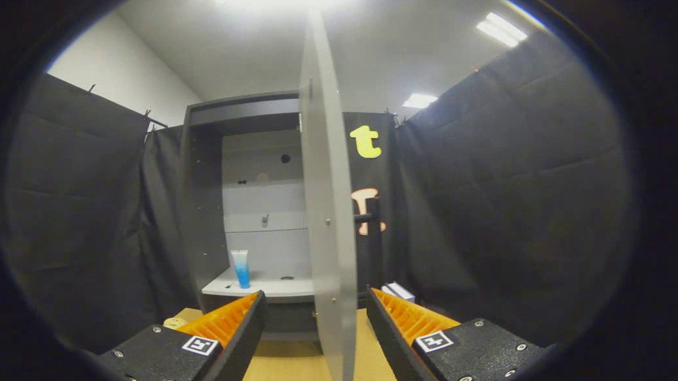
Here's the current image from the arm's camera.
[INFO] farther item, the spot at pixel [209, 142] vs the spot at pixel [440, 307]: the spot at pixel [440, 307]
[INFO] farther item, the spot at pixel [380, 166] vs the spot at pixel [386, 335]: the spot at pixel [380, 166]
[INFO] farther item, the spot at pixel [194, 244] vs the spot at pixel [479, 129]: the spot at pixel [479, 129]
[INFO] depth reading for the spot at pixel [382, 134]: 1.304 meters
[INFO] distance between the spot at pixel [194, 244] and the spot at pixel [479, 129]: 1.232 meters
